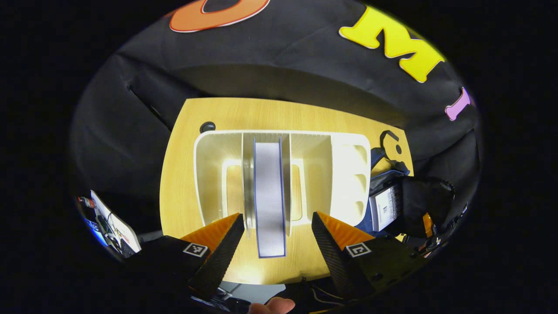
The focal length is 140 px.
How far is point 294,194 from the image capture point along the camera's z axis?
378mm

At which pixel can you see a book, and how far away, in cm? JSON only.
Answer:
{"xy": [268, 196], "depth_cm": 14.2}

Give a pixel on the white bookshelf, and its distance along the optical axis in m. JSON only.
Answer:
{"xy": [348, 174], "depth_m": 0.244}

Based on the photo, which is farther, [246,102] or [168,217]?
[246,102]

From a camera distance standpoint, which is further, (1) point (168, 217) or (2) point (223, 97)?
(2) point (223, 97)

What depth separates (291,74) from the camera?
1.067 ft

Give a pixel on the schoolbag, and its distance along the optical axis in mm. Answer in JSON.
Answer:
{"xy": [392, 204], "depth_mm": 356}

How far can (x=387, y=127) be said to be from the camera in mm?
520

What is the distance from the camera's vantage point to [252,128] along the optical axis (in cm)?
41.6

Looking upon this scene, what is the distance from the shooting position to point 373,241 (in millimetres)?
62

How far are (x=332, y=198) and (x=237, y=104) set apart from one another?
43.0 cm

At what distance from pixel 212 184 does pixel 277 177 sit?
7.41 inches

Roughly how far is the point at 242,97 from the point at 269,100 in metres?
0.10

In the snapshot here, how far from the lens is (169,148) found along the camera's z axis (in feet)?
1.14

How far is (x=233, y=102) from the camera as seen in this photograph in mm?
432

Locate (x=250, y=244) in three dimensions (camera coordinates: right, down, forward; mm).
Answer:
(-77, 267, 313)

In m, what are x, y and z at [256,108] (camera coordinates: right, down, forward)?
(-0.076, -0.196, 0.440)

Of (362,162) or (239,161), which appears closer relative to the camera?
(362,162)

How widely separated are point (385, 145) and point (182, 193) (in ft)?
2.57

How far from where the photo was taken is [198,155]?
206 millimetres
